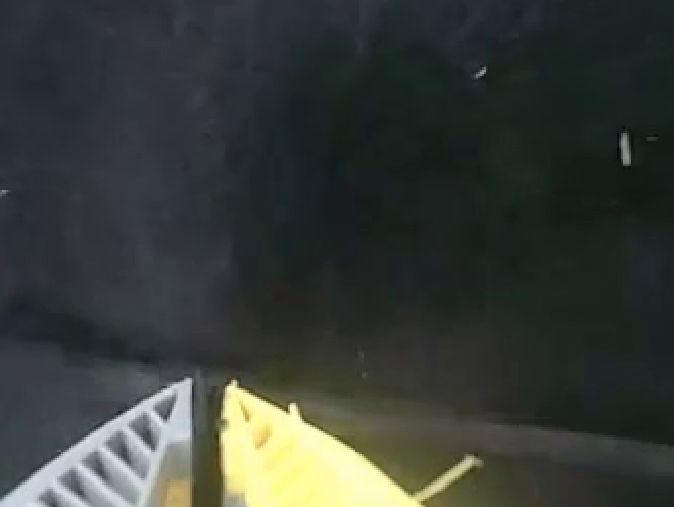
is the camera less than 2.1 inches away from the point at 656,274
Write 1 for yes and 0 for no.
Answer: 0
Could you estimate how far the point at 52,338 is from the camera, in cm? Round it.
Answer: About 13 centimeters.
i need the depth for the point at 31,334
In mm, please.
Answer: About 128 millimeters.
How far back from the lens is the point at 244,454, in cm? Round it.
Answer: About 10 centimeters.
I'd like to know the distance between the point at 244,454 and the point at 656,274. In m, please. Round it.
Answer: About 0.06 meters.
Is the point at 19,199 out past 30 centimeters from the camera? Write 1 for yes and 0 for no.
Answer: 0
